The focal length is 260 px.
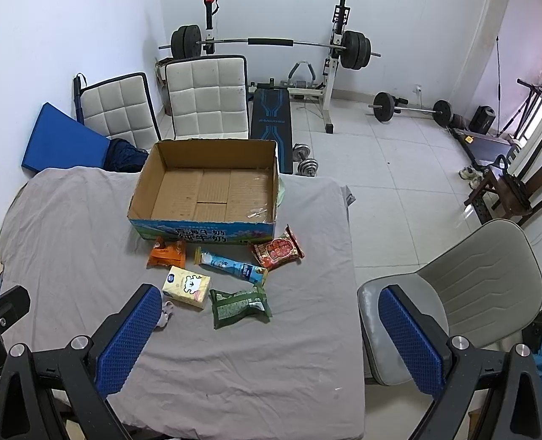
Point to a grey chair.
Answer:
[453,292]

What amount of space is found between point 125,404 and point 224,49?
2289 millimetres

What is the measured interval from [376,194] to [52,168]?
1770mm

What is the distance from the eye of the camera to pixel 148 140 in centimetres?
116.9

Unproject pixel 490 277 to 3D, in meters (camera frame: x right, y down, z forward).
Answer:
(0.698, 0.191, 0.594)

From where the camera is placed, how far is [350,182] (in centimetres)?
167.8

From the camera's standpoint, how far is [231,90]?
1098 mm

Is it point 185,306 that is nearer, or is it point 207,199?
point 185,306

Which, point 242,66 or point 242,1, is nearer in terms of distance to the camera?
point 242,66

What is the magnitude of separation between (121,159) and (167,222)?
31.02 inches

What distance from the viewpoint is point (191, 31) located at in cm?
143.3

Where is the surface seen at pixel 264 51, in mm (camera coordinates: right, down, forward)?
(-56, -1399, 1841)

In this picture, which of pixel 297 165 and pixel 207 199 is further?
pixel 297 165

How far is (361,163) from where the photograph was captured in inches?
70.39

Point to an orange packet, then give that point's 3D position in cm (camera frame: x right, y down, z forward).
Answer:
(166, 254), at (-23.5, 7.8, 55.1)

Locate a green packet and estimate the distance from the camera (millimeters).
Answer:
(240, 304), 486 millimeters

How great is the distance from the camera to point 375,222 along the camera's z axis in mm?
1505

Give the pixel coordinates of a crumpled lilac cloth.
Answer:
(165, 312)

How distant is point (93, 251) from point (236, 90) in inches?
36.46

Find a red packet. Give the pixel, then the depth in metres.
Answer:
(276, 249), 0.574 metres

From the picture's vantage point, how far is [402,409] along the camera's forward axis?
2.885 ft

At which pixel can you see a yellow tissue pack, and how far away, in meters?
(186, 286), 0.505 meters

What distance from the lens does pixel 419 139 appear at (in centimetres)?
204.7
